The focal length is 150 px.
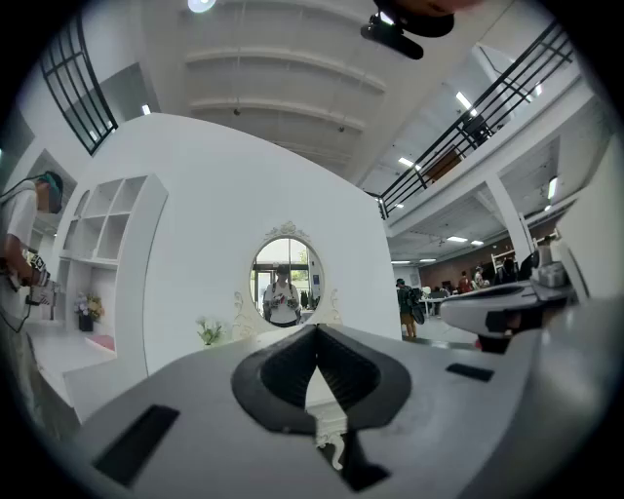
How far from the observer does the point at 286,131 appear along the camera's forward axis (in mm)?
3635

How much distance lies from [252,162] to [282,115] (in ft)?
12.34

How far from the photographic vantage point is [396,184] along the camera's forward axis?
309.3 cm

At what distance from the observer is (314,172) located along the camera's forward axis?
4.180 feet

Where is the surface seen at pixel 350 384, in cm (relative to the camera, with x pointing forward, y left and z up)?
(6.6, -2.1, -7.8)

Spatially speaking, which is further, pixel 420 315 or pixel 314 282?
pixel 420 315

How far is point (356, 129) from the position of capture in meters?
3.70

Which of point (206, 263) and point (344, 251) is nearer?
point (206, 263)

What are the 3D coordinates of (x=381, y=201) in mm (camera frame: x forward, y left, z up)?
(3477, -1749, 1264)

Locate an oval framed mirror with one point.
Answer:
(285, 284)

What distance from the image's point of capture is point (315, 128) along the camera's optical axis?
3.65 meters

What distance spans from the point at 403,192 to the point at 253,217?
136.93 inches

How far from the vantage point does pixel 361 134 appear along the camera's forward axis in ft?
12.83

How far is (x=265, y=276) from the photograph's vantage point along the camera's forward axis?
2.841 ft

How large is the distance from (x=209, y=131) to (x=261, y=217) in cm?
128.0

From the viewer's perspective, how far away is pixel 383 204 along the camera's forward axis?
3.40m

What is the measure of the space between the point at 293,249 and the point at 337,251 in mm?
313

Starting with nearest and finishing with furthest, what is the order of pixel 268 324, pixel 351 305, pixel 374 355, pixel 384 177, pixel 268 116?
1. pixel 374 355
2. pixel 268 324
3. pixel 351 305
4. pixel 268 116
5. pixel 384 177
